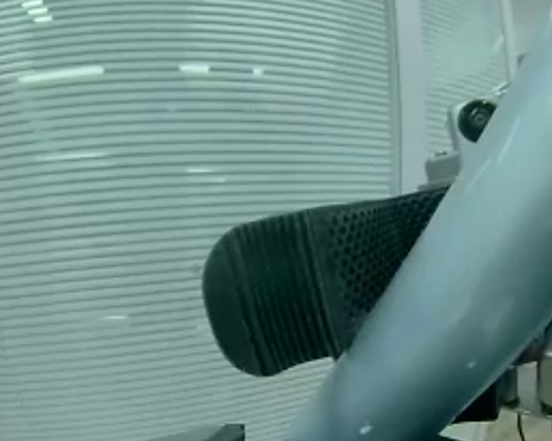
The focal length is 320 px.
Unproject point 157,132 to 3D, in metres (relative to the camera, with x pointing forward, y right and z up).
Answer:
(0.717, -0.267, 0.202)

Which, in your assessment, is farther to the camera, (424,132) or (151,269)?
(424,132)

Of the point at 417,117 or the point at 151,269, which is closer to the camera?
the point at 151,269

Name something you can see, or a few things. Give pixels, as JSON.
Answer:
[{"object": "pole", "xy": [465, 297]}]

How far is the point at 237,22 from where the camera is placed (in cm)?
74.3

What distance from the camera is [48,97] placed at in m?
0.65

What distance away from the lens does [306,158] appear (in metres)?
0.81

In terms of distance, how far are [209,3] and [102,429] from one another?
1.12 meters

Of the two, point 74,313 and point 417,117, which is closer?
point 74,313

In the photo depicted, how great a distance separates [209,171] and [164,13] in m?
0.39

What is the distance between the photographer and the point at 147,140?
712 millimetres

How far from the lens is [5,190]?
63.3 centimetres

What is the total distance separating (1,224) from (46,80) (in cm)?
33.9

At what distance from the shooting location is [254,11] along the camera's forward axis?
2.462 feet

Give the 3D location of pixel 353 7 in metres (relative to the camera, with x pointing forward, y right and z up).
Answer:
(0.810, 0.201, 0.591)

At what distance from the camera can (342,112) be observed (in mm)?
823

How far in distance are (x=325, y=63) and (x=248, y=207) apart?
42.2cm

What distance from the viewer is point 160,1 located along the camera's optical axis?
69.5 centimetres
